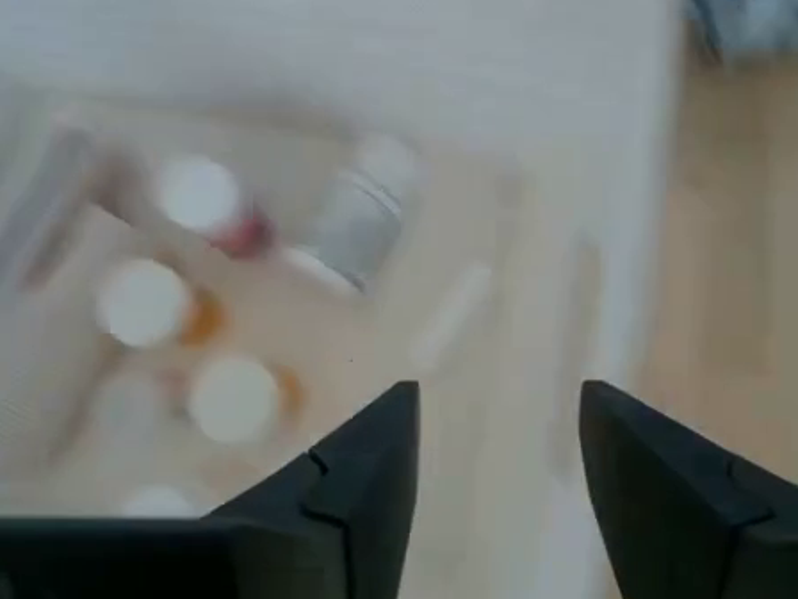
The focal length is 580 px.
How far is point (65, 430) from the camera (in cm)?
34.6
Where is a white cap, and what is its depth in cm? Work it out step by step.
Location: (143, 293)
Endpoints: (118, 340), (167, 267)
Apparent size = √((167 - 118)² + (340 - 267)²) = 88 px
Real size ≈ 4.7 cm
Distance = focal length · real size / apparent size = 580 · 4.7 / 88 = 31.0 cm
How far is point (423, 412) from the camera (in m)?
0.362
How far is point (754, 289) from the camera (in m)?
0.386
